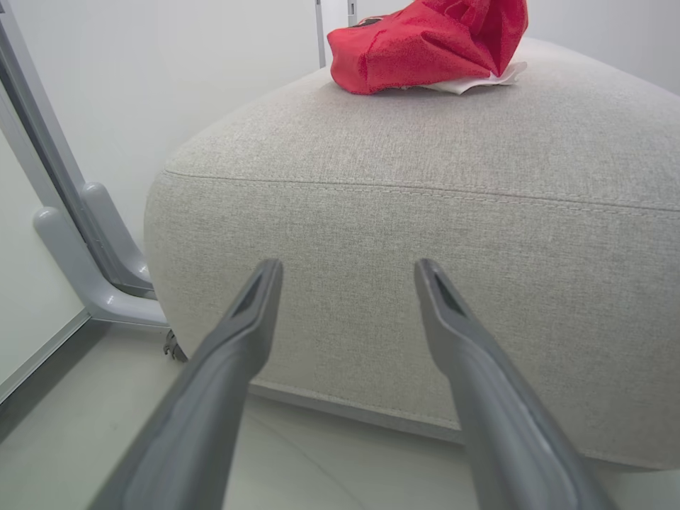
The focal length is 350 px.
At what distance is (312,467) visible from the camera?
406 mm

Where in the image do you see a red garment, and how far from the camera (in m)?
(429, 45), 0.265 m

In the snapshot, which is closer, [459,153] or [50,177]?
[459,153]

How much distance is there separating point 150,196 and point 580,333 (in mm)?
360

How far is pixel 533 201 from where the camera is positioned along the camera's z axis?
205 millimetres

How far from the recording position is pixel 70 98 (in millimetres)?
477

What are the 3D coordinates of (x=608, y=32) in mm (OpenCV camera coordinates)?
(819, -682, 953)

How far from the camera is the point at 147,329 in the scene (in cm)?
60.6

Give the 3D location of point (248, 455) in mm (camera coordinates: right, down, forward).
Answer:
(-110, 242, 423)

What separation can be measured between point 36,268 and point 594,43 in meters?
1.468

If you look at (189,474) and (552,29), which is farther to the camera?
(552,29)

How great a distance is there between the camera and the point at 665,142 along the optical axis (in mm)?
211

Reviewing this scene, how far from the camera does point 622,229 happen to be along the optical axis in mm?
189

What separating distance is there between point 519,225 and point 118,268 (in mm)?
608

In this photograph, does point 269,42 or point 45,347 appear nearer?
point 45,347

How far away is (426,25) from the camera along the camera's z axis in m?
0.267

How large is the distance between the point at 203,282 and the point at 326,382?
0.467 feet

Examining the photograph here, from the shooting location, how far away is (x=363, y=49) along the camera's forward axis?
29.8 cm
